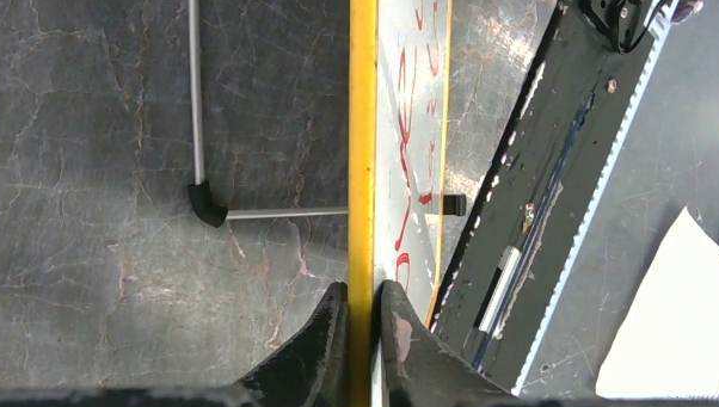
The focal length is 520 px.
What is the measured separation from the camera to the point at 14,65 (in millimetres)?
219

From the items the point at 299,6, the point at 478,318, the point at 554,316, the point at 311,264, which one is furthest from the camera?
the point at 554,316

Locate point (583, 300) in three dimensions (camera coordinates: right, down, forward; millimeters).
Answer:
(202, 87, 457)

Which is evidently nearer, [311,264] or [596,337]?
[311,264]

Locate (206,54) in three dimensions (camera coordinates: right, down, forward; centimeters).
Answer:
(-7.5, -7.3, 25.8)

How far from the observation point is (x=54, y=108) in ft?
0.752

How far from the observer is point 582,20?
395 mm

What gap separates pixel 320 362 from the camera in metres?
0.087

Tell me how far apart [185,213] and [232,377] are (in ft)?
0.331

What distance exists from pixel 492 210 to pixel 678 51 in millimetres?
255

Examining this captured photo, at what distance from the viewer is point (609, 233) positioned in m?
0.459

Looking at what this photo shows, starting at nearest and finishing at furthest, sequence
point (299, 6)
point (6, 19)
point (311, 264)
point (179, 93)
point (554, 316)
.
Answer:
1. point (6, 19)
2. point (179, 93)
3. point (299, 6)
4. point (311, 264)
5. point (554, 316)

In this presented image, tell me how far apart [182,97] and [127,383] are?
149 mm

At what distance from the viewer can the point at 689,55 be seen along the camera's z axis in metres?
0.478

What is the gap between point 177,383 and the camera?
0.278 m

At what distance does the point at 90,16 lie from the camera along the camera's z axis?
0.230 m

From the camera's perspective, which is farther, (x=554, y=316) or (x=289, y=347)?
(x=554, y=316)

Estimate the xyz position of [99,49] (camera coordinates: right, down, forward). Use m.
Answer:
(-0.116, -0.068, 0.235)

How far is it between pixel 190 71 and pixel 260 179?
65 mm

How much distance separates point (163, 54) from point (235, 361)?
169 millimetres

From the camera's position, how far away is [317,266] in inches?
12.25

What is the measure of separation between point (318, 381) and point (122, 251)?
20.5cm

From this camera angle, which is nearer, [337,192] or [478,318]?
[337,192]
